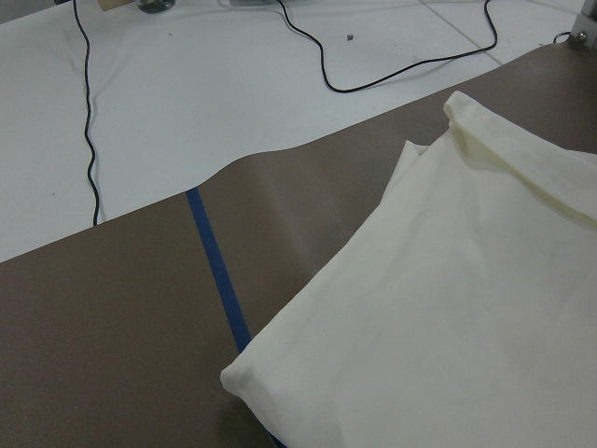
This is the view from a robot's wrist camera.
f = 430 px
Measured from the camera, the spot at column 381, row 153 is 349 mm away.
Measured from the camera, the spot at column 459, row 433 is 221 mm away.
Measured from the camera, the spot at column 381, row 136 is 359 mm away.
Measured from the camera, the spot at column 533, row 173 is 298 mm away.
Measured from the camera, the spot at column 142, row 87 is 626 mm away.
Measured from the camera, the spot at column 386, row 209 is 289 mm away.
